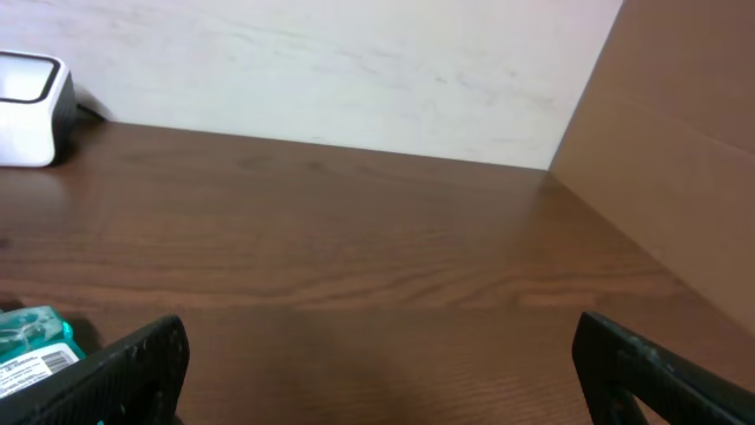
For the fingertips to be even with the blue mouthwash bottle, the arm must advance 8.5 centimeters.
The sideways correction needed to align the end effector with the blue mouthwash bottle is 18.8 centimeters left.
